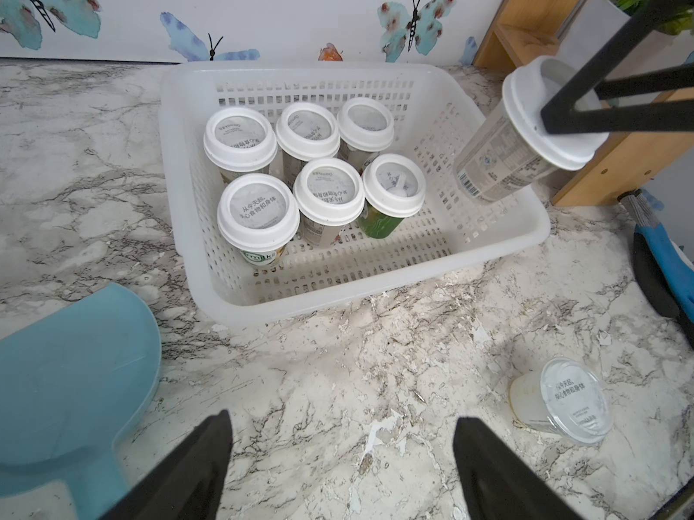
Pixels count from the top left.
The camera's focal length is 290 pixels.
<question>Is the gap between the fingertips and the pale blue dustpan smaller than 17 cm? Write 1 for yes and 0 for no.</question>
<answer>0</answer>
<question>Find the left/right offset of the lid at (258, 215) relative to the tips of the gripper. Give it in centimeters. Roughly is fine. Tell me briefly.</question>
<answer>Just about 7 cm to the left.</answer>
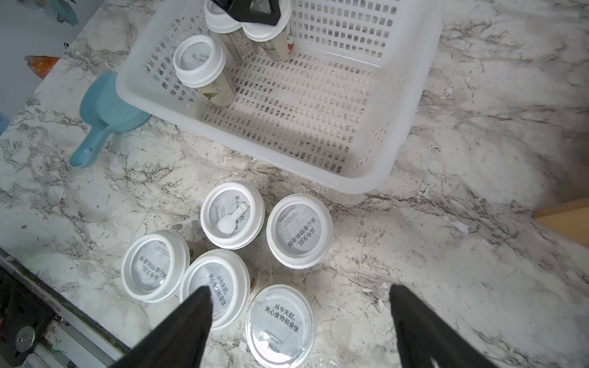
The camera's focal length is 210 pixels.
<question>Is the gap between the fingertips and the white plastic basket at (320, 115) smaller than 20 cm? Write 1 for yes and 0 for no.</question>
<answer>0</answer>
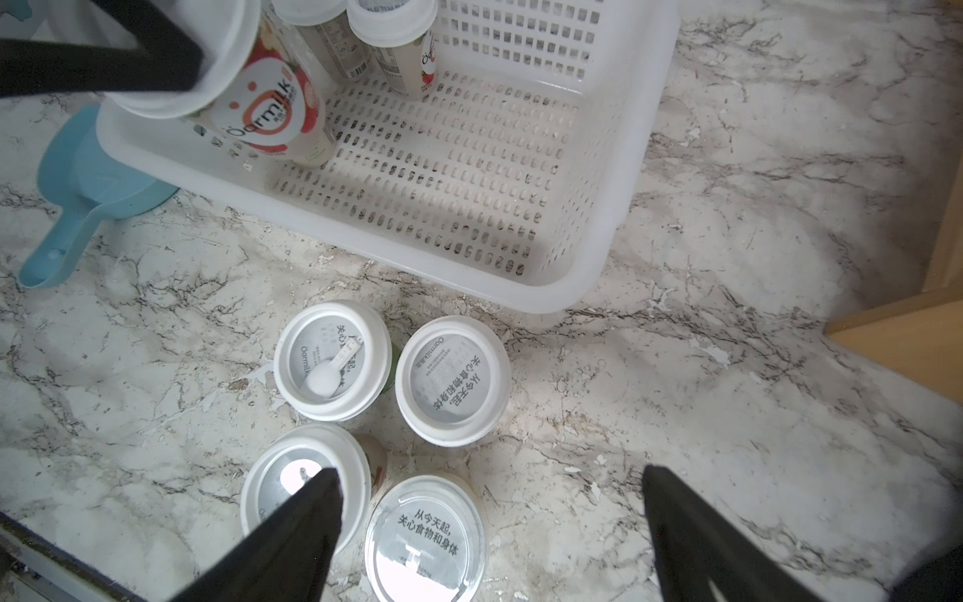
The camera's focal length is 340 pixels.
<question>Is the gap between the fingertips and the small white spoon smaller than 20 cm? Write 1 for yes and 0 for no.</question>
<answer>1</answer>
